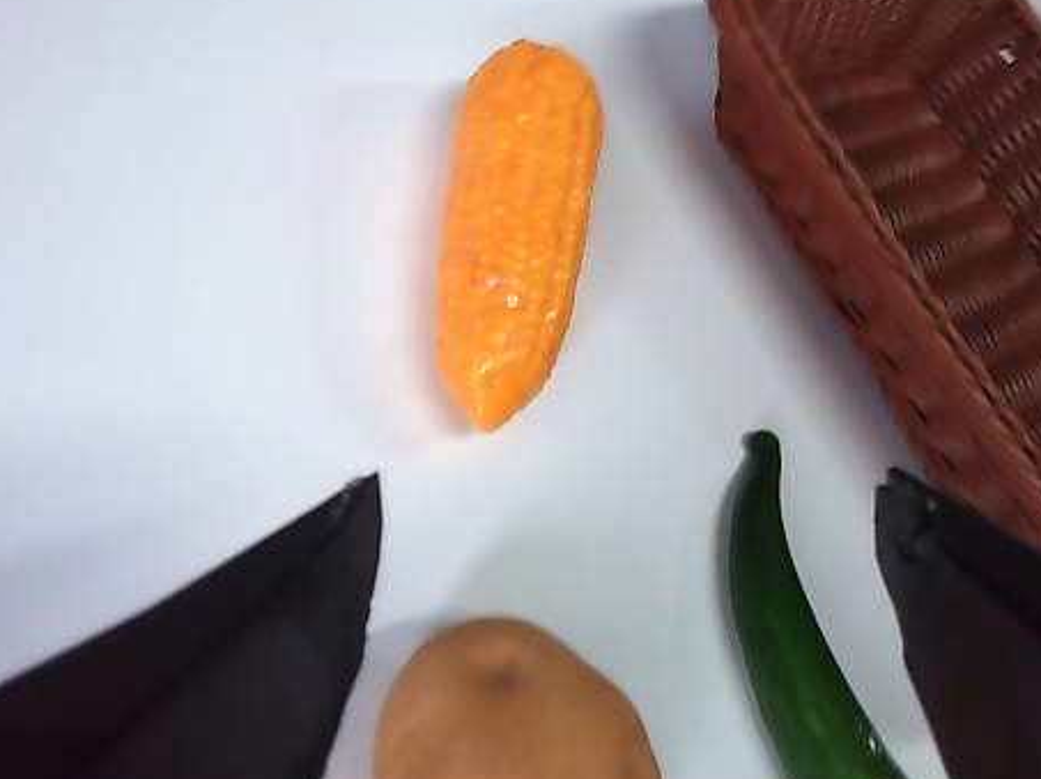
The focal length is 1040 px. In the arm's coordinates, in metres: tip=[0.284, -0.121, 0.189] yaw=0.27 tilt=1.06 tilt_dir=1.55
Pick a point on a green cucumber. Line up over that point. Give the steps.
Green cucumber: at (810, 688)
Spot straight below the gripper: (371, 732)
Gap right in the image ≈ 0.127 m
Gap up in the image ≈ 0.028 m
Image right, in the arm's axes = (cos(yaw), sin(yaw)) = (cos(0.27), sin(0.27)) = (0.964, 0.267)
Image up, in the arm's axes = (-sin(yaw), cos(yaw)) = (-0.267, 0.964)
Move = gap right × image right + gap up × image up = 0.127 × (0.964, 0.267) + 0.028 × (-0.267, 0.964) = (0.115, 0.061) m
Target = tip + move = (0.284, -0.121) + (0.115, 0.061) = (0.399, -0.060) m
Distance to move = √(0.115² + 0.061²) = 0.130 m
Already lined up (within 0.02 m)? 0.130 ≥ 0.02, so no
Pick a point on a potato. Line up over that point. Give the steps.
Potato: at (518, 745)
Spot straight below the gripper: (371, 732)
Gap right in the image ≈ 0.024 m
Gap up in the image ≈ -0.006 m
Image right, in the arm's axes = (cos(yaw), sin(yaw)) = (cos(0.27), sin(0.27)) = (0.964, 0.267)
Image up, in the arm's axes = (-sin(yaw), cos(yaw)) = (-0.267, 0.964)
Move = gap right × image right + gap up × image up = 0.024 × (0.964, 0.267) + (-0.006) × (-0.267, 0.964) = (0.025, 0.001) m
Target = tip + move = (0.284, -0.121) + (0.025, 0.001) = (0.309, -0.120) m
Distance to move = √(0.025² + 0.001²) = 0.025 m
Already lined up (within 0.02 m)? 0.025 ≥ 0.02, so no
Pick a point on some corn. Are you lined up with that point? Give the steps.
Corn: at (518, 228)
Spot straight below the gripper: (371, 732)
Gap right in the image ≈ 0.022 m
Gap up in the image ≈ 0.140 m
Image right, in the arm's axes = (cos(yaw), sin(yaw)) = (cos(0.27), sin(0.27)) = (0.964, 0.267)
Image up, in the arm's axes = (-sin(yaw), cos(yaw)) = (-0.267, 0.964)
Move = gap right × image right + gap up × image up = 0.022 × (0.964, 0.267) + 0.140 × (-0.267, 0.964) = (-0.016, 0.141) m
Target = tip + move = (0.284, -0.121) + (-0.016, 0.141) = (0.268, 0.020) m
Distance to move = √((-0.016)² + 0.141²) = 0.142 m
Lined up (within 0.02 m)? 0.142 ≥ 0.02, so no
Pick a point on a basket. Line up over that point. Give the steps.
Basket: at (959, 274)
Spot straight below the gripper: (371, 732)
Gap right in the image ≈ 0.225 m
Gap up in the image ≈ 0.208 m
Image right, in the arm's axes = (cos(yaw), sin(yaw)) = (cos(0.27), sin(0.27)) = (0.964, 0.267)
Image up, in the arm's axes = (-sin(yaw), cos(yaw)) = (-0.267, 0.964)
Move = gap right × image right + gap up × image up = 0.225 × (0.964, 0.267) + 0.208 × (-0.267, 0.964) = (0.161, 0.261) m
Target = tip + move = (0.284, -0.121) + (0.161, 0.261) = (0.445, 0.140) m
Distance to move = √(0.161² + 0.261²) = 0.307 m
Already lined up (within 0.02 m)? 0.307 ≥ 0.02, so no
